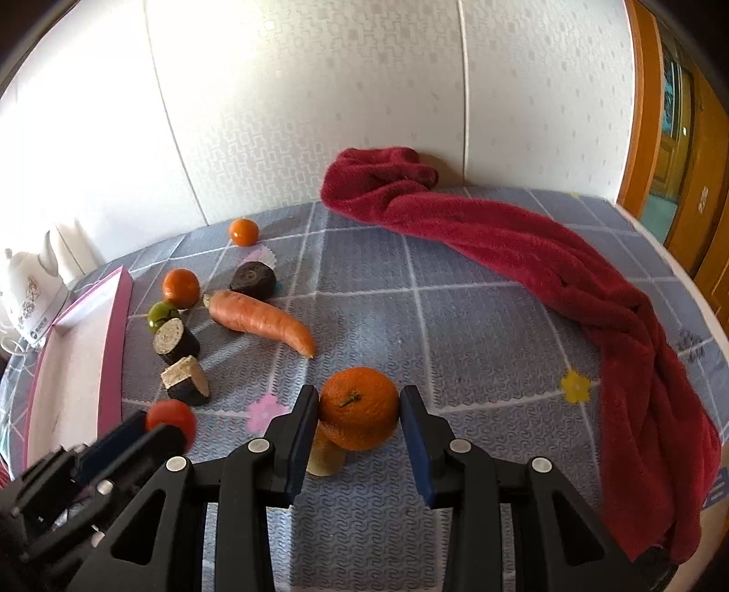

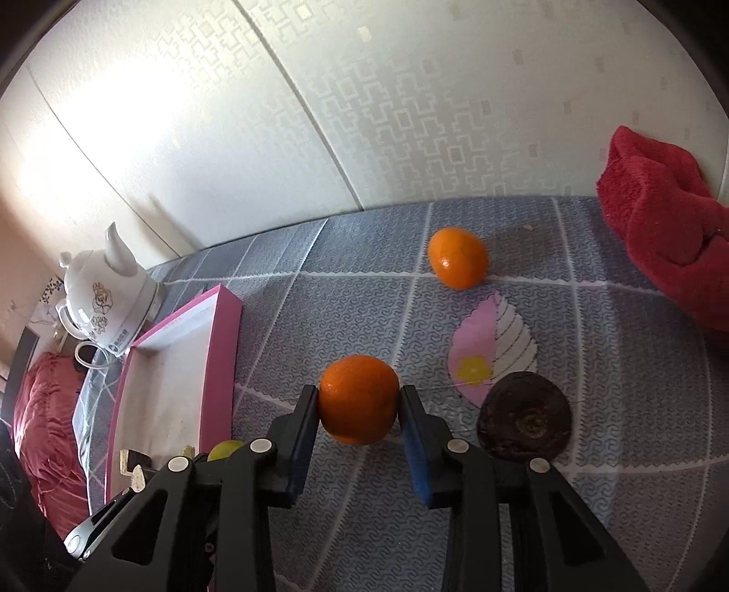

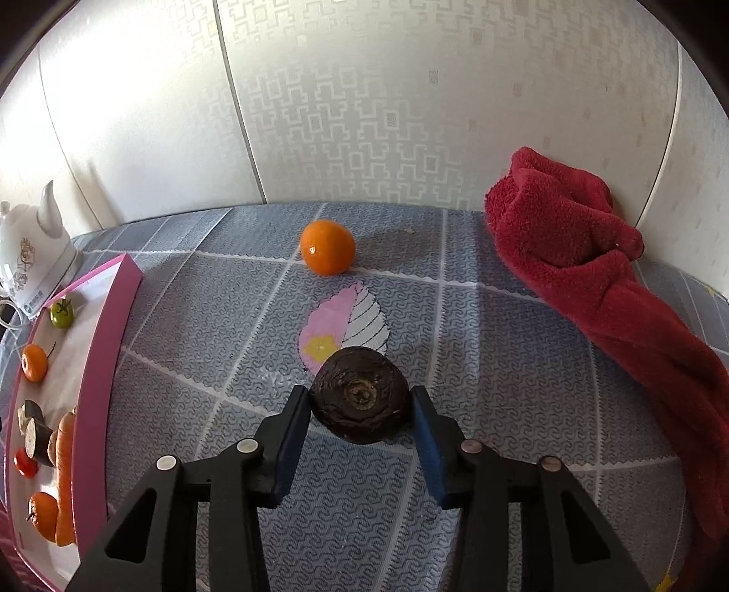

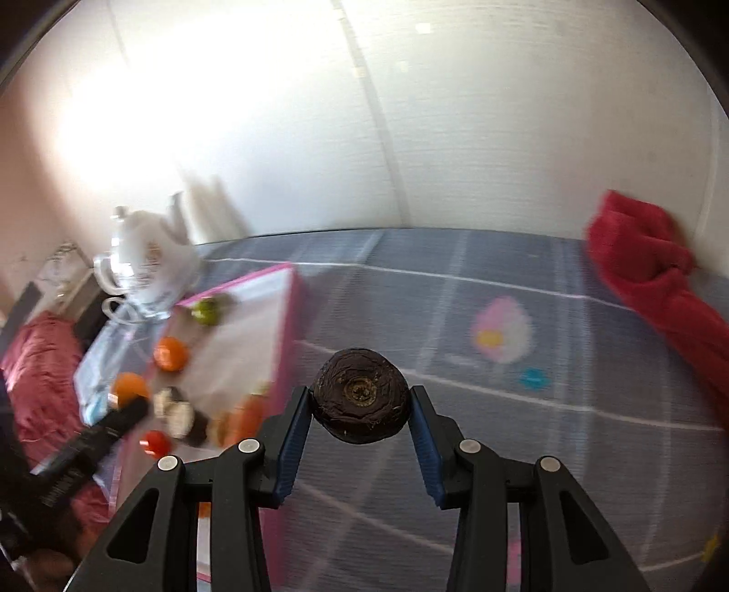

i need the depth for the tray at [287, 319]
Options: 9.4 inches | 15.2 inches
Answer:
9.4 inches
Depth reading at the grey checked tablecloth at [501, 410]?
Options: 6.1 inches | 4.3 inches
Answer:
6.1 inches
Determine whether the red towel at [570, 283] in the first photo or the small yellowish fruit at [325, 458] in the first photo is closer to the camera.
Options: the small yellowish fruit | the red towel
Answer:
the small yellowish fruit
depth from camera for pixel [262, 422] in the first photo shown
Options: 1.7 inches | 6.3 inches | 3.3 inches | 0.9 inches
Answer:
6.3 inches
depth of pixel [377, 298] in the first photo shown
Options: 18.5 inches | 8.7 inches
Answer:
8.7 inches
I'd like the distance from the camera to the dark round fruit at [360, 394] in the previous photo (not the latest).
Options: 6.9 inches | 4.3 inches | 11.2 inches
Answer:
4.3 inches
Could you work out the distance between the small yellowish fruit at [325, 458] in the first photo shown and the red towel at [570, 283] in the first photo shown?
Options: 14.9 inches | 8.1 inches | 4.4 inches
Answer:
8.1 inches
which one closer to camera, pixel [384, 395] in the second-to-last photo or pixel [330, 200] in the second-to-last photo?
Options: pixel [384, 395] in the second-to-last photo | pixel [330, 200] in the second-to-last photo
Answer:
pixel [384, 395] in the second-to-last photo
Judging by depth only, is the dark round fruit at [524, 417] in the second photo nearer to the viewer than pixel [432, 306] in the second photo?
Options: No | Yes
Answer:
Yes
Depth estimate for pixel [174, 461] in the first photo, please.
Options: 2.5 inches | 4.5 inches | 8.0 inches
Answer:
2.5 inches
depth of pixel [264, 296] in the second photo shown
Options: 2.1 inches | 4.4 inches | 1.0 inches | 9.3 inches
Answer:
9.3 inches
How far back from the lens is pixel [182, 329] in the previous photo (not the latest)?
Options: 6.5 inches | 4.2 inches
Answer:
6.5 inches
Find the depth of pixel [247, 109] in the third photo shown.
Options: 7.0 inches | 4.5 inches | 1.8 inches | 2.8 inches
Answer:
7.0 inches
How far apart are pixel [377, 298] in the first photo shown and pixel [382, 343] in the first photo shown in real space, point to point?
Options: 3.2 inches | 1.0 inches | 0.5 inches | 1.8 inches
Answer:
1.8 inches
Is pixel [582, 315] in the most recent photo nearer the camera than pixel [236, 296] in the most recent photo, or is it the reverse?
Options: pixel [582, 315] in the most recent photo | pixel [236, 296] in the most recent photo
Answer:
pixel [582, 315] in the most recent photo
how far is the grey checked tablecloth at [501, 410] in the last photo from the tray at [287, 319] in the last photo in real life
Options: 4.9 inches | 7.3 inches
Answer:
7.3 inches
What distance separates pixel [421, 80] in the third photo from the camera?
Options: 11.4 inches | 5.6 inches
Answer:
5.6 inches
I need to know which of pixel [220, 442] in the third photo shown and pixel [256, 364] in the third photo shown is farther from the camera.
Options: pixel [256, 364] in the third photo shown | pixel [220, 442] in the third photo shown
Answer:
pixel [256, 364] in the third photo shown
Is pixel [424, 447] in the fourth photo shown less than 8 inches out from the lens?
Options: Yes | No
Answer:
Yes
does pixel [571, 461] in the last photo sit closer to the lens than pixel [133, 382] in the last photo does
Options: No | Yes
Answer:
Yes
